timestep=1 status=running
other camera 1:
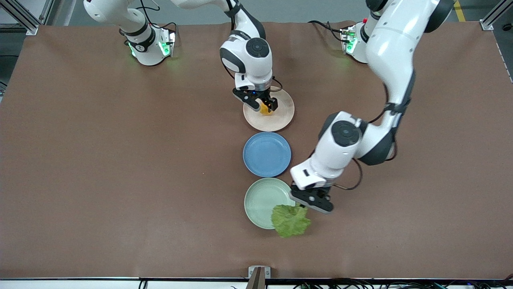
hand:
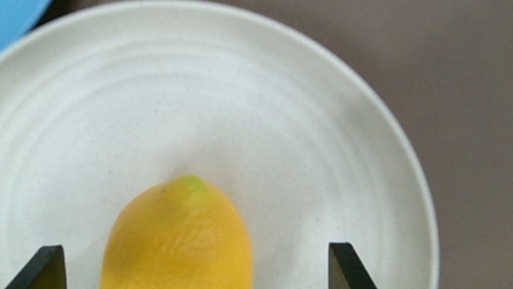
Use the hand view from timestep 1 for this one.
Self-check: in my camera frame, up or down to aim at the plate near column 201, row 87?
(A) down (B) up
(B)
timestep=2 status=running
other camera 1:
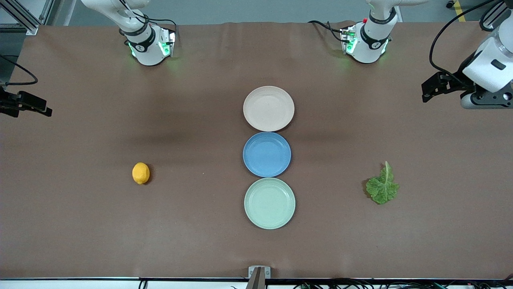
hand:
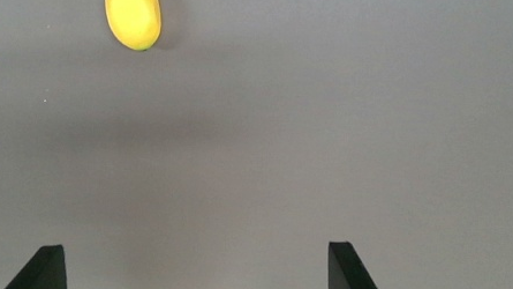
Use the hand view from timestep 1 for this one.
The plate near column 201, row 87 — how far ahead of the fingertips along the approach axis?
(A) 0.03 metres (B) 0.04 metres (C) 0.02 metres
(B)
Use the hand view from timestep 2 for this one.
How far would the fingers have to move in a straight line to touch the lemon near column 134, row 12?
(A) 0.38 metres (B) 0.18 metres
(A)
